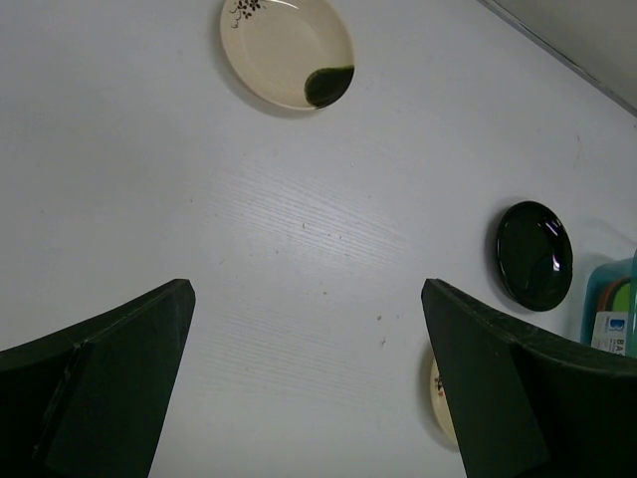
d(the spot at (206, 166), the plastic bin near (598, 286)): 57.5 cm
camera range to the spot at (493, 388): 9.2 cm
the plastic bin near (598, 286) distance from viewpoint: 57.2 cm
the spot at (206, 166) depth from viewpoint: 36.9 cm
point-to-point distance the spot at (257, 382)–the spot at (399, 209): 24.5 cm
the spot at (559, 152) vs the spot at (332, 202) farther: The spot at (559, 152)
the spot at (399, 209) z-depth: 45.5 cm
